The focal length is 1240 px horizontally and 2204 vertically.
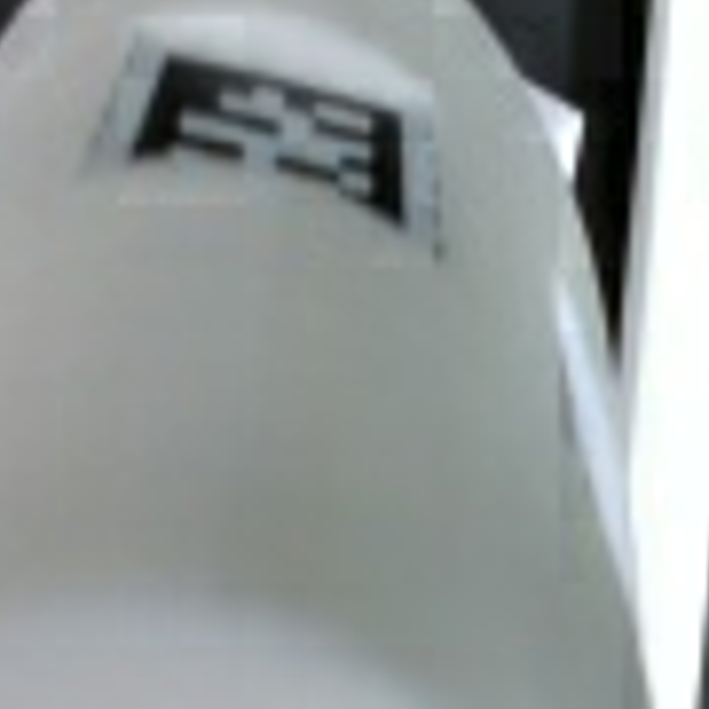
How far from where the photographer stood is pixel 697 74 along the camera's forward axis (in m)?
0.251

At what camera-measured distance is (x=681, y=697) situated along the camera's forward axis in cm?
26.5

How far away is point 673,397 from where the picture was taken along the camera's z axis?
0.847 feet

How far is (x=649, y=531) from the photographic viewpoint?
26.1 cm

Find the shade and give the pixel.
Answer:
(232, 539)
